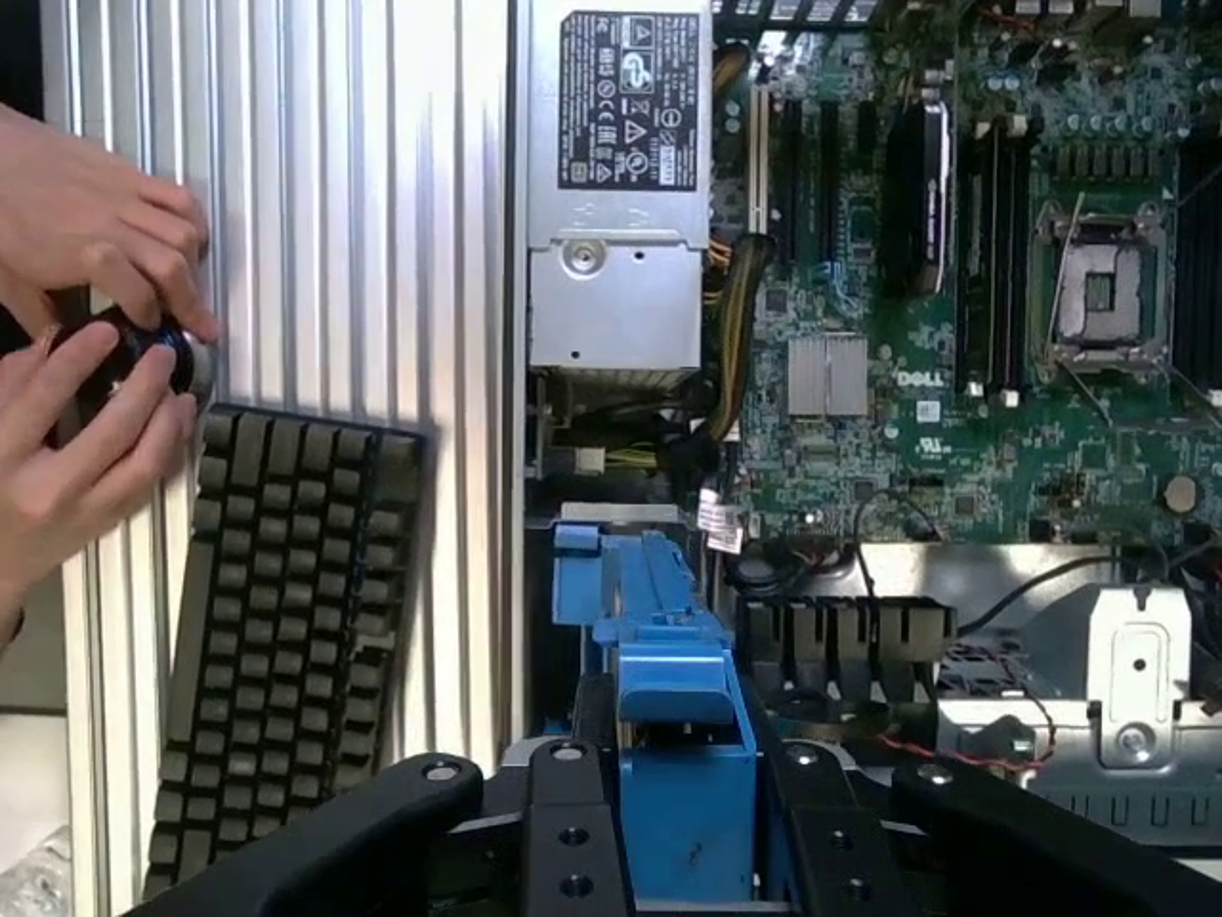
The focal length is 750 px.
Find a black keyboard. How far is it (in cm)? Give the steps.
Location: (294, 587)
Endpoints: (177, 650), (389, 678)
Span in the image = sqrt((389 - 177)**2 + (678 - 650)**2) = 214 px
True span ~ 12.0 cm
Depth = focal length * true span / span in the image = 750 * 12.0 / 214 = 42.1 cm
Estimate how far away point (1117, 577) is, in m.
0.43
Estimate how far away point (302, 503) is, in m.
0.41
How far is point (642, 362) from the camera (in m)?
0.28
